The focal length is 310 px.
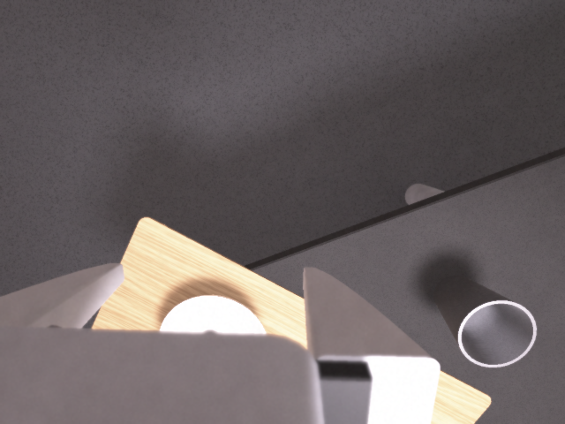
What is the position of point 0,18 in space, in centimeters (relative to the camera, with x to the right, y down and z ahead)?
(-99.7, -68.5, 107.9)

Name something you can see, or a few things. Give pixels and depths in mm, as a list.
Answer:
- cup (488, 325): 347 mm

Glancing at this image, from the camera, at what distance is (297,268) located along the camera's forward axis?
0.386 meters

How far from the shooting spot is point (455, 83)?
104.8 centimetres

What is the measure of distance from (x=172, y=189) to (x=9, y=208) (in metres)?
0.684

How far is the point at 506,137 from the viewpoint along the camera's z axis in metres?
1.077

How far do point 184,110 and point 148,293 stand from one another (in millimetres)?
876

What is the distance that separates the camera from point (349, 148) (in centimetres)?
111.3

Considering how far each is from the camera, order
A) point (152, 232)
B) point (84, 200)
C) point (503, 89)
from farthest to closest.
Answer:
point (84, 200), point (503, 89), point (152, 232)

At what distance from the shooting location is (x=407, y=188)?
3.718ft

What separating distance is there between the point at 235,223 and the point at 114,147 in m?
0.540

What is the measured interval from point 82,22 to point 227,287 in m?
1.195

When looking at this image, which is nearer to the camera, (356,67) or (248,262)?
(356,67)

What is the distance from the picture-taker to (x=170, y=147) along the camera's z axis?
1146mm

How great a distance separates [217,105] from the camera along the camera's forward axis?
1.105 metres

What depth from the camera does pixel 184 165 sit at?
115.9 cm

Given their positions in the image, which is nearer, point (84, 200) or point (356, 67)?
point (356, 67)

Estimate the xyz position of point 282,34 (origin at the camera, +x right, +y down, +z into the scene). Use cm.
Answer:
(0.2, -60.5, 104.3)
